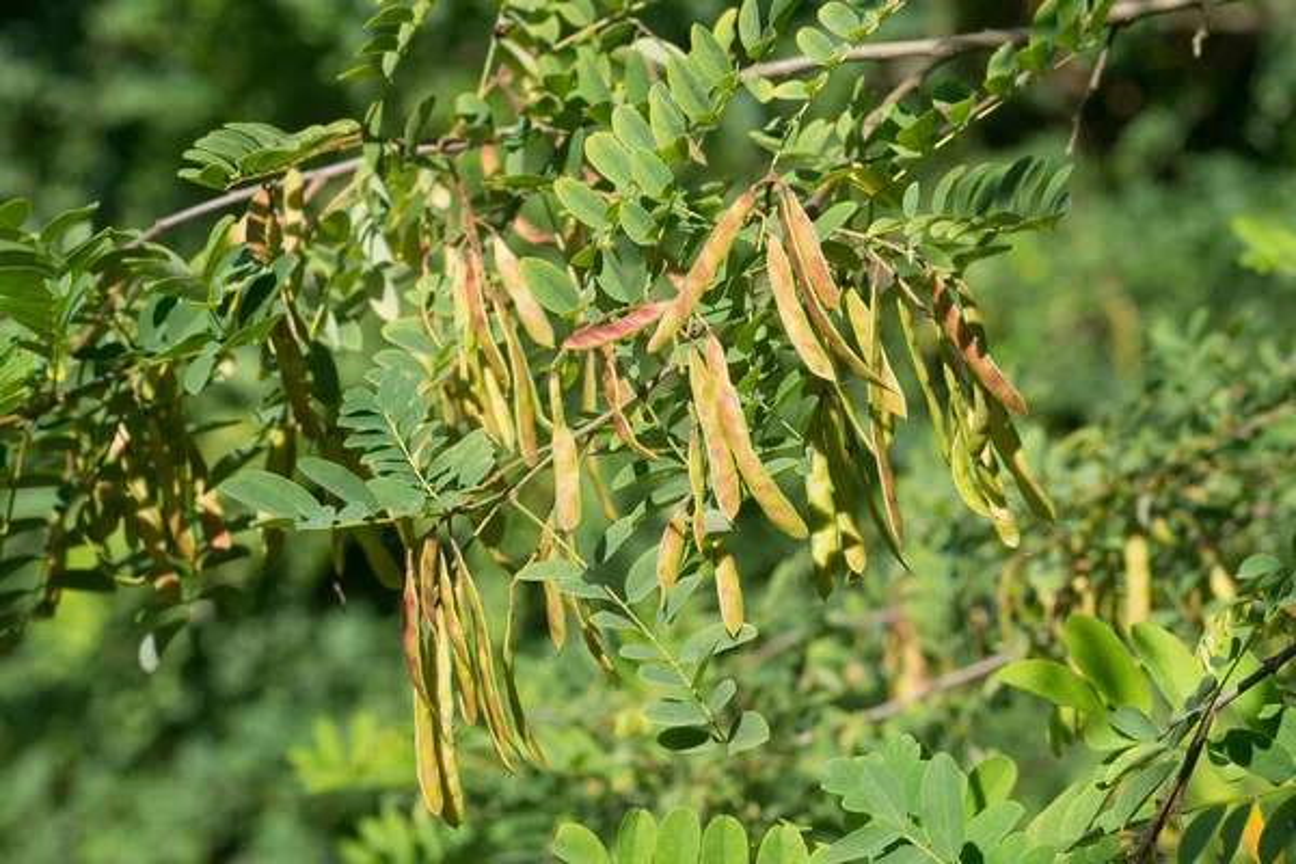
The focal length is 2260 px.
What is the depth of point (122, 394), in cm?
102.2
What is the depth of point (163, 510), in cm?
101.8
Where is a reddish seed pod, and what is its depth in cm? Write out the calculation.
Pixel: (703, 271)
Endpoints: (653, 351), (750, 191)
Size in the image = √((750 - 653)² + (351 - 191)²) = 187 px
True size ≈ 6.8 cm
Depth = focal length × true size / size in the image = 2260 × 6.8 / 187 = 82.2 cm
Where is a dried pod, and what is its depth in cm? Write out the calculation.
Pixel: (746, 448)
Endpoints: (707, 335), (791, 536)
Size in the image = √((791 - 707)² + (536 - 335)²) = 218 px
True size ≈ 7.8 cm
Depth = focal length × true size / size in the image = 2260 × 7.8 / 218 = 80.9 cm
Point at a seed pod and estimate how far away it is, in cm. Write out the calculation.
Pixel: (446, 729)
Endpoints: (437, 608), (452, 826)
Size in the image = √((452 - 437)² + (826 - 608)²) = 219 px
True size ≈ 8.5 cm
Depth = focal length × true size / size in the image = 2260 × 8.5 / 219 = 87.7 cm
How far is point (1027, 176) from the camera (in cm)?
91.6
